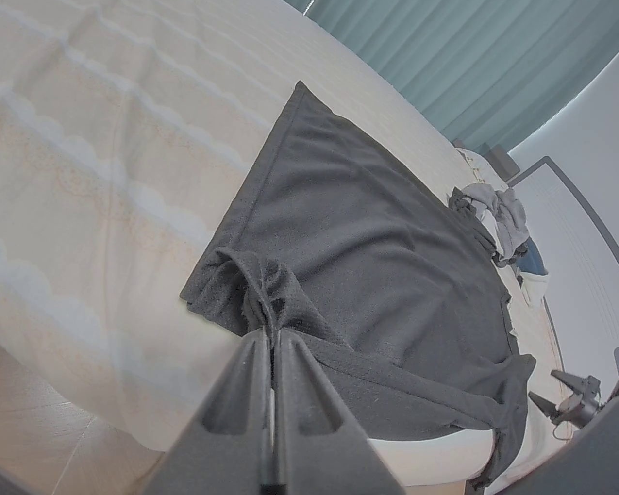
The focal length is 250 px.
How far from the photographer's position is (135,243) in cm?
11.0

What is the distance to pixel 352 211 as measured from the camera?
23.3cm

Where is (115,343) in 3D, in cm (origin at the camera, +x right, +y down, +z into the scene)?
(-8.5, 4.7, 9.1)

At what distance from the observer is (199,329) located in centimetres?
11.8

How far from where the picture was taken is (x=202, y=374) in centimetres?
11.1

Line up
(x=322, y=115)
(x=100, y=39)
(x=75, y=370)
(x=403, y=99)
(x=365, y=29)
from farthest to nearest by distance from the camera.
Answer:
(x=365, y=29)
(x=403, y=99)
(x=322, y=115)
(x=100, y=39)
(x=75, y=370)

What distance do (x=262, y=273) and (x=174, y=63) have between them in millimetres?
227

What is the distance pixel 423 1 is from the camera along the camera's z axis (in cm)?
97.4

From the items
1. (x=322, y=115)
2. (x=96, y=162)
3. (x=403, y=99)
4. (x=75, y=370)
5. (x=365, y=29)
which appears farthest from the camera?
(x=365, y=29)

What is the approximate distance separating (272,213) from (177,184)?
6.6 cm

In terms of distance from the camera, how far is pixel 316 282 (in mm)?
168

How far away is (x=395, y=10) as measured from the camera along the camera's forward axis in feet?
3.440

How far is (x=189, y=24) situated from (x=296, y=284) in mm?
370

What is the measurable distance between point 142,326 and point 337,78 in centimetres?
59.3

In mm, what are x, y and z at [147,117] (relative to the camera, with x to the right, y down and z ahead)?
(-115, -92, 142)

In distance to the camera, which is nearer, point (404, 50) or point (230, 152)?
point (230, 152)

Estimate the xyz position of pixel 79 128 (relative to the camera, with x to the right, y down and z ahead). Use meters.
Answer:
(-0.141, -0.070, 0.105)

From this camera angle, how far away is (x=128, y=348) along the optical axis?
94 mm

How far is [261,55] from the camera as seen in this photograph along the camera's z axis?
0.314m

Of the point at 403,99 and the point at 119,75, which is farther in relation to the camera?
the point at 403,99

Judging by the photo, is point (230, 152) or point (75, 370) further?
point (230, 152)

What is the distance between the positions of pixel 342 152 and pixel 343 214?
0.349 feet

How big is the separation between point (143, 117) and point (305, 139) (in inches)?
6.39
